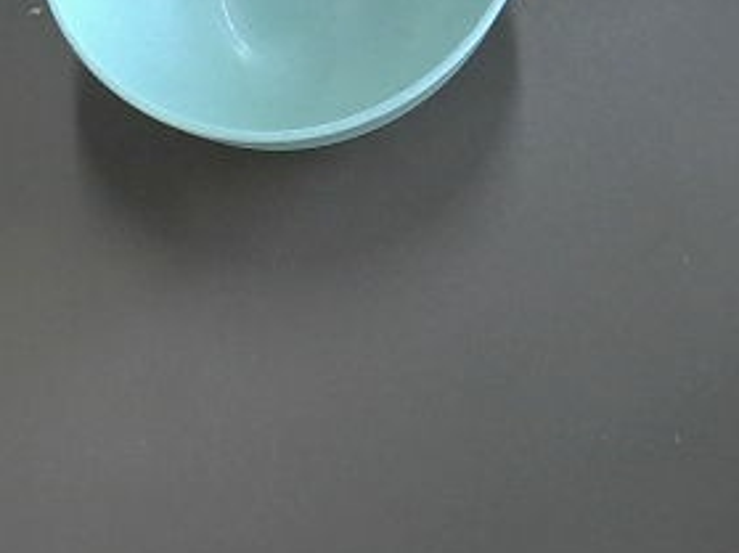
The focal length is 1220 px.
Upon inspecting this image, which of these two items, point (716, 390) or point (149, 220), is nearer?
point (716, 390)

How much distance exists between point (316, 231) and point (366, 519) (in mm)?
87

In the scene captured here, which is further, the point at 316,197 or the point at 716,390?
the point at 316,197

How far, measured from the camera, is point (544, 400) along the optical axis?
0.353 m

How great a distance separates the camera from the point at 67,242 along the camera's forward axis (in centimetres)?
37.7

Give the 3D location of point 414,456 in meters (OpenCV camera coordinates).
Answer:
(0.013, 0.052, 0.354)

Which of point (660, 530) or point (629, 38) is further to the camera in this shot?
point (629, 38)

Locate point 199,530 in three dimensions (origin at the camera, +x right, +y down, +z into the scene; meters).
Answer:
(-0.050, 0.075, 0.357)

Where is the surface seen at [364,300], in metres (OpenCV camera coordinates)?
(-0.002, 0.007, 0.364)

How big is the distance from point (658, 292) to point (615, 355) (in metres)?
0.022

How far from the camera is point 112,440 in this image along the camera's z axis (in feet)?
1.196

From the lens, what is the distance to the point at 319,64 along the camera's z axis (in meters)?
0.369

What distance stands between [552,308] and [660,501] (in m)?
0.062

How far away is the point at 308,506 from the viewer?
0.355 metres

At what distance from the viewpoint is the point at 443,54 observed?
0.334 metres

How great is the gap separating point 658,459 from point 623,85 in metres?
0.109

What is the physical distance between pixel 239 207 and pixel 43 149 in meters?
0.067

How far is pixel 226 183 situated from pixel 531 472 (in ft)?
0.413

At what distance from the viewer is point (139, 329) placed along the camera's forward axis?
14.56 inches

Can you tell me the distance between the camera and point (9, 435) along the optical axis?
1.209 ft

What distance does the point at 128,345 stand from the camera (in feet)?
1.212
